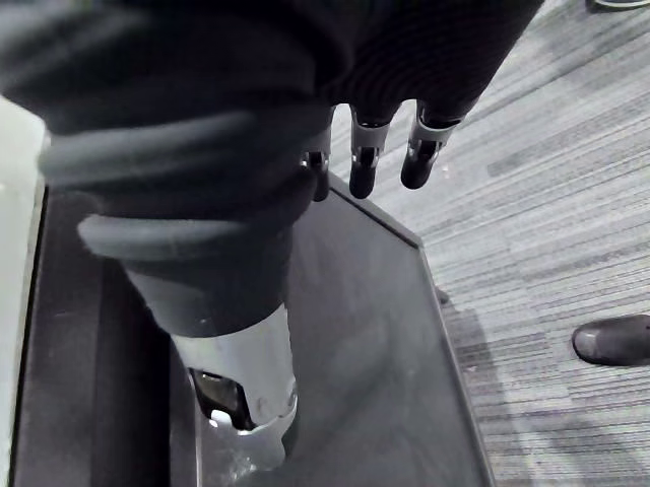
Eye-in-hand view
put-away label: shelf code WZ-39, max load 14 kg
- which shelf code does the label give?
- the label gives shelf code WZ-39.
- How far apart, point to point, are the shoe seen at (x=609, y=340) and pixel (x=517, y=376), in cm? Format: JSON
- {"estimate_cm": 14.6}
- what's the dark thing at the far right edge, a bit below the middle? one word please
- shoe
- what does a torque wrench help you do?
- it helps you tighten a bolt or nut to a set amount of torque.
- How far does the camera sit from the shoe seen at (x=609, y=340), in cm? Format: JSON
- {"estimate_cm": 46.0}
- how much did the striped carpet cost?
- i can't tell what the carpet cost from a photo.
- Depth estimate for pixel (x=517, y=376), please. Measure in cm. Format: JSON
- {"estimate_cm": 53.2}
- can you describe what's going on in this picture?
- a robot hand with black and silver fingers hangs over a dark grey surface, with a grey striped floor off to the right.
